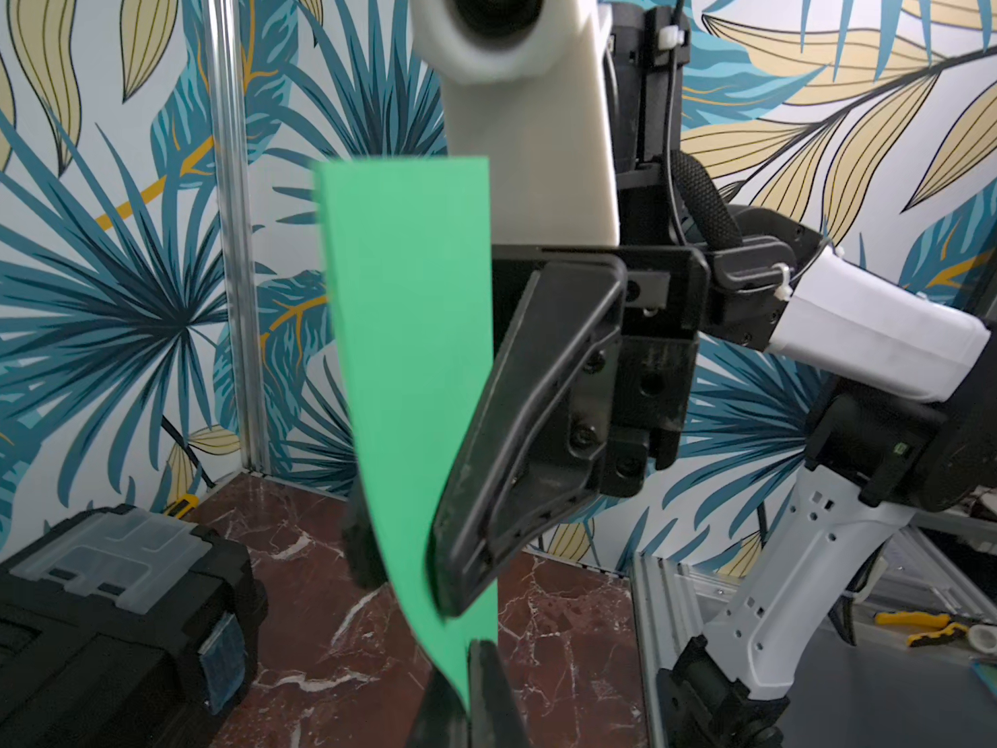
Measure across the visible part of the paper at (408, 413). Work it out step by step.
True size: about 6.3 cm
Opposite edges: (400, 159), (416, 637)
Apparent size = sqrt((416 - 400)^2 + (637 - 159)^2) = 478 px
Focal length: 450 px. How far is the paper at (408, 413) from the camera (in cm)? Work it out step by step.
Depth = focal length * true size / apparent size = 450 * 6.3 / 478 = 5.9 cm
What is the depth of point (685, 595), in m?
0.706
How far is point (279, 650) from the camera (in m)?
0.545
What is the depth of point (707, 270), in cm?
12.4
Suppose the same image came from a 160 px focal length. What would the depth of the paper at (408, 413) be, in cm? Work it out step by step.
Depth = focal length * true size / apparent size = 160 * 6.3 / 478 = 2.1 cm
